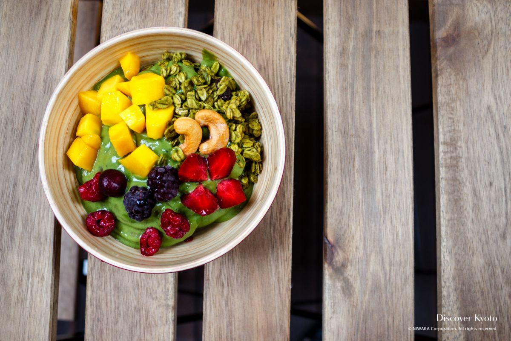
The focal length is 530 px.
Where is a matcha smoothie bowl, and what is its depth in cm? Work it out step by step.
Pixel: (162, 150)
Opposite edges: (70, 234), (252, 66)
Size in the image = sqrt((252 - 70)**2 + (234 - 66)**2) = 248 px
Actual size ~ 15.8 cm
Depth = focal length * actual size / size in the image = 530 * 15.8 / 248 = 33.8 cm
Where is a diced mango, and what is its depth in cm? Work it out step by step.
Pixel: (140, 161)
Opposite edges: (126, 167), (155, 154)
Size in the image = sqrt((155 - 126)**2 + (167 - 154)**2) = 32 px
Actual size ~ 2.0 cm
Depth = focal length * actual size / size in the image = 530 * 2.0 / 32 = 33.1 cm
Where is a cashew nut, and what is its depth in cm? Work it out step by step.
Pixel: (214, 130)
Opposite edges: (208, 109), (216, 150)
Size in the image = sqrt((216 - 208)**2 + (150 - 109)**2) = 42 px
Actual size ~ 2.6 cm
Depth = focal length * actual size / size in the image = 530 * 2.6 / 42 = 32.8 cm
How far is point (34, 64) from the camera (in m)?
0.390
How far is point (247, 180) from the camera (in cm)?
34.6
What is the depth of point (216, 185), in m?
0.331
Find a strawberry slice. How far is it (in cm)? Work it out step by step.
Pixel: (201, 201)
Opposite edges: (182, 196), (217, 205)
Size in the image = sqrt((217 - 182)**2 + (205 - 196)**2) = 36 px
Actual size ~ 2.3 cm
Depth = focal length * actual size / size in the image = 530 * 2.3 / 36 = 33.9 cm
